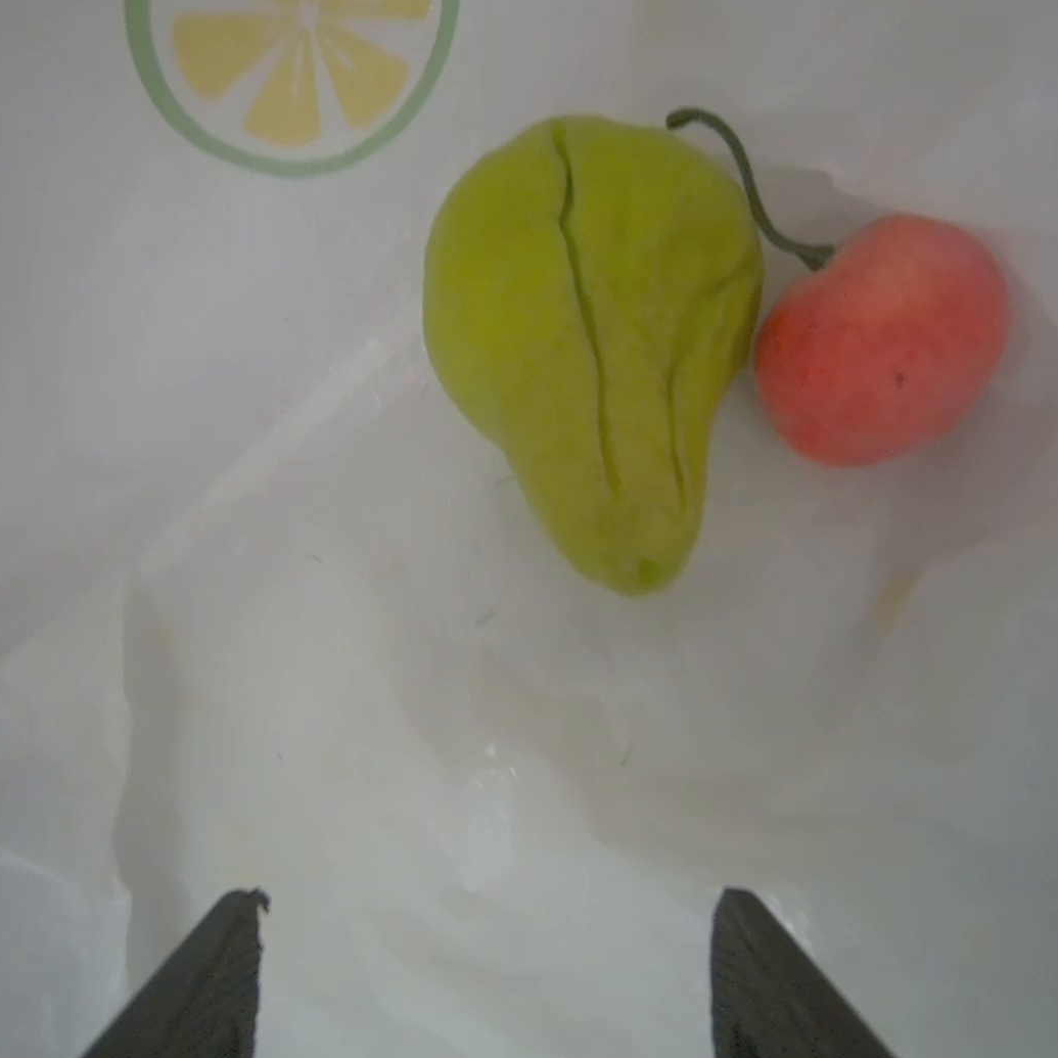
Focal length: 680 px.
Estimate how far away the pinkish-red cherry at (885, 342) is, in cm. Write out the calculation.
Physical size ≈ 3.7 cm
Edges: (825, 267), (953, 427)
Apparent size = √((953 − 825)² + (427 − 267)²) = 205 px
Depth = focal length × physical size ÷ apparent size = 680 × 3.7 ÷ 205 = 12.3 cm
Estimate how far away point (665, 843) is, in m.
0.152
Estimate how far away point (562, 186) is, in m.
0.123
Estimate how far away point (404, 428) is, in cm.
19.4
